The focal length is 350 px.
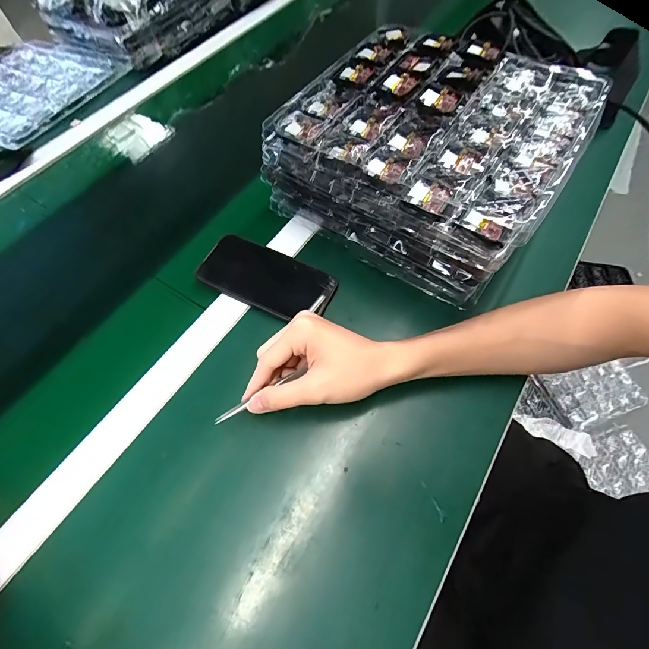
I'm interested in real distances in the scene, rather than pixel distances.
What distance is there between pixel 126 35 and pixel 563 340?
83.3cm

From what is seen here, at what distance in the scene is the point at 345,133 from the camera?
14.37 inches

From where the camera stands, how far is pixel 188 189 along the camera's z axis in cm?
110.6

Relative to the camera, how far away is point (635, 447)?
94.8 cm

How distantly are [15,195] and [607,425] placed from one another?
1452mm

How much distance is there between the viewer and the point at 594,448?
947 mm

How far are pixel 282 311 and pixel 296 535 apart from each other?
8.57 inches

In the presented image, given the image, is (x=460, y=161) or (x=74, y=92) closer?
(x=460, y=161)

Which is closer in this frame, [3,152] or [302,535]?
[302,535]

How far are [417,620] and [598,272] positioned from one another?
1.277 metres

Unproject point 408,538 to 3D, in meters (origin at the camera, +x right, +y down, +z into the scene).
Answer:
(0.073, 0.187, 0.302)

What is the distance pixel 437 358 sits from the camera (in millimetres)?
314

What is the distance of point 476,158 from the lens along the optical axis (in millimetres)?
335

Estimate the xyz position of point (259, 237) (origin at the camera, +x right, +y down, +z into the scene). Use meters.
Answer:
(-0.239, -0.319, 1.269)

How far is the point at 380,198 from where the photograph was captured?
0.339 m

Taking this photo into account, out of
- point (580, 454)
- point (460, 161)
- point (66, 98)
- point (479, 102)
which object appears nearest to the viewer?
point (460, 161)

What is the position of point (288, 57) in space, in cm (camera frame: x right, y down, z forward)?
(-9.7, -71.8, 93.1)

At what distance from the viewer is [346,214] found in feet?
1.231

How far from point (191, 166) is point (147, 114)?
0.308 meters

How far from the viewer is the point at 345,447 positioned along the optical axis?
33.0cm

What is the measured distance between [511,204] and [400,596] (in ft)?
1.125

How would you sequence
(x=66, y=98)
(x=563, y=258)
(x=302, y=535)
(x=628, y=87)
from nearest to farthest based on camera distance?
(x=302, y=535) < (x=628, y=87) < (x=66, y=98) < (x=563, y=258)

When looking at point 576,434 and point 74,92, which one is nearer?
point 74,92
